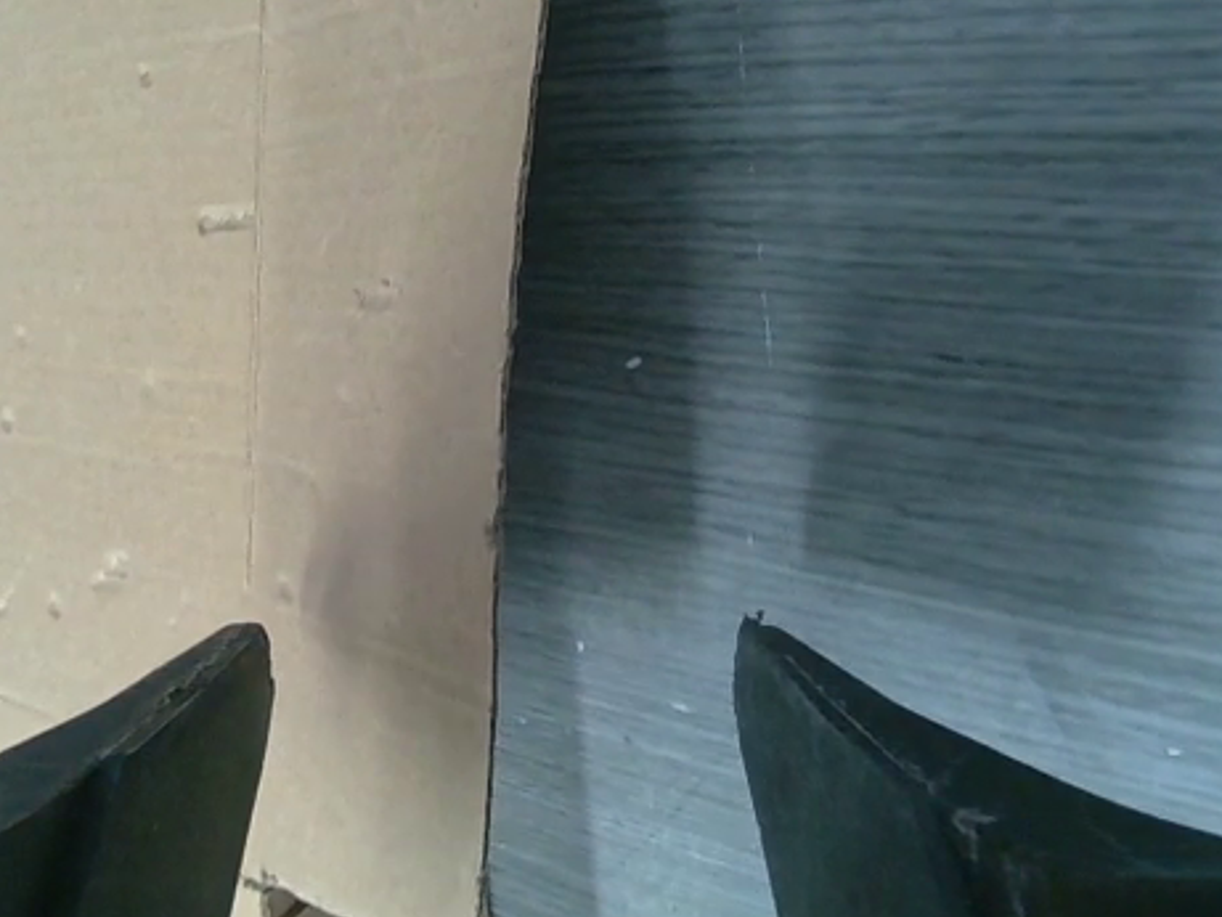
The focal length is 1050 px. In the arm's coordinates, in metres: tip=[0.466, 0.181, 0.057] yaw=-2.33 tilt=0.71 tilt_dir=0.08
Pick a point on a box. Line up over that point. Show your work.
Box: at (102, 181)
Going straight down, the gripper lands at: (492, 637)
Gap right in the picture ≈ -0.086 m
Gap up in the picture ≈ 0.057 m
Picture right, in the arm's axes = (cos(yaw), sin(yaw)) = (cos(-2.33), sin(-2.33)) = (-0.688, -0.725)
Picture up, in the arm's axes = (-sin(yaw), cos(yaw)) = (0.725, -0.688)
Move = gap right × picture right + gap up × picture up = -0.086 × (-0.688, -0.725) + 0.057 × (0.725, -0.688) = (0.100, 0.023) m
Goal = tip + move = (0.466, 0.181) + (0.100, 0.023) = (0.566, 0.204) m
Distance to move = √(0.100² + 0.023²) = 0.103 m
Lined up before moving (within 0.02 m)? 0.103 ≥ 0.02, so no
